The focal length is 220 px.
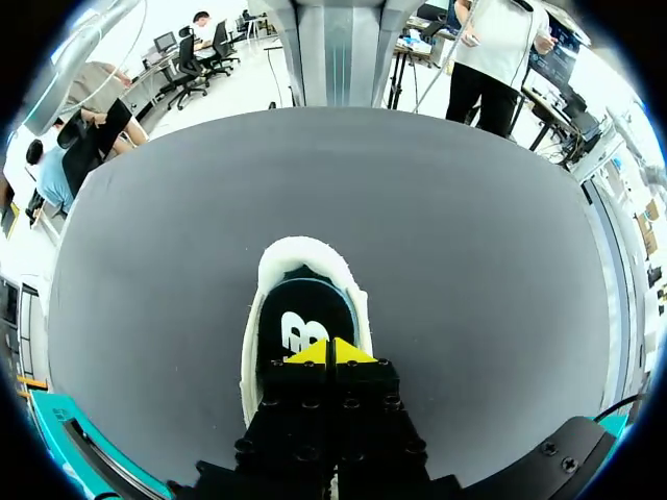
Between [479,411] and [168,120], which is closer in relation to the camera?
[479,411]

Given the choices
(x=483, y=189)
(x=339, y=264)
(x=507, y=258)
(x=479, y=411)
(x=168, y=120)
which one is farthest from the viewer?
(x=168, y=120)

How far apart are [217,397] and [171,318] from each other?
4.19 inches

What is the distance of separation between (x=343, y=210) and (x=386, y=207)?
0.05 metres

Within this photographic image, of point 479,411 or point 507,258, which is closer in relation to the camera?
point 479,411

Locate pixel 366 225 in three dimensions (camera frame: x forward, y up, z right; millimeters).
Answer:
(244, 33, 39)

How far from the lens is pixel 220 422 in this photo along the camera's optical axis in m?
0.16

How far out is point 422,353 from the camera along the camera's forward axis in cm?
19.0

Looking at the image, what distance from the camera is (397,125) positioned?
1.062ft

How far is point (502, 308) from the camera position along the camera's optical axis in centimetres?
20.2

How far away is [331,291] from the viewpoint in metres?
0.11

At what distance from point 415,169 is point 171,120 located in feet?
9.67

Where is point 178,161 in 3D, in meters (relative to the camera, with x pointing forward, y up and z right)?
(0.303, 0.170, -0.279)

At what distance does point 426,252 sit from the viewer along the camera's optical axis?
23.1 centimetres

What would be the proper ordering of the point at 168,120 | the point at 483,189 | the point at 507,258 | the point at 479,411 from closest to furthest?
the point at 479,411
the point at 507,258
the point at 483,189
the point at 168,120

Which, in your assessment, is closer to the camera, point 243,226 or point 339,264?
point 339,264

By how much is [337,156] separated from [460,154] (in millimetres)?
214

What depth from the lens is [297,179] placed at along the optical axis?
27.2 cm

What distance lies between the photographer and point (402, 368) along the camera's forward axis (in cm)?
18.5

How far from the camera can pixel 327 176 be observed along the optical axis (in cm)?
27.3

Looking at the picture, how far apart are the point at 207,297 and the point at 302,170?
19.9cm

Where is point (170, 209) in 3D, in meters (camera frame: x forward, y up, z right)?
(0.261, 0.068, -0.243)

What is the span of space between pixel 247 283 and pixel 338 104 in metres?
0.63
